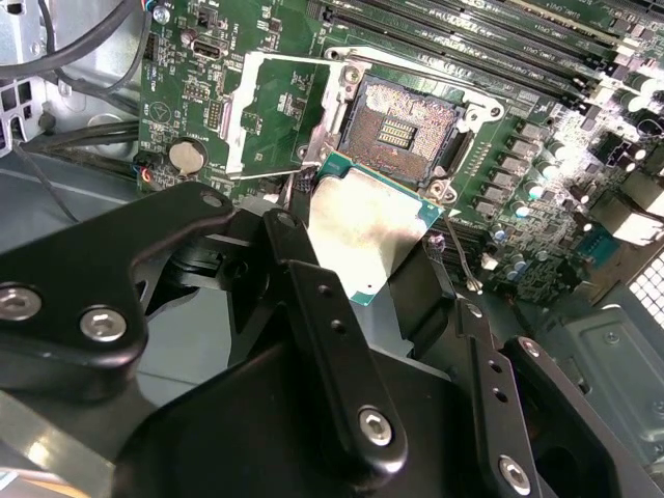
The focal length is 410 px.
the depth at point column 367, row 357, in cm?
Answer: Estimated at 7.7 centimetres.
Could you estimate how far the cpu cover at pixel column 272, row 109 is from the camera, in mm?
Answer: About 229 millimetres from the camera.
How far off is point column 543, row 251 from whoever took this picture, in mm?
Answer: That's 280 millimetres.
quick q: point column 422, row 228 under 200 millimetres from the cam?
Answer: yes
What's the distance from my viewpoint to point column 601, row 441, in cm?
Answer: It's about 8.9 centimetres away.
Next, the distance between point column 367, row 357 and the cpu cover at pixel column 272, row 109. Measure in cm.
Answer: I'd say 18.4 centimetres.
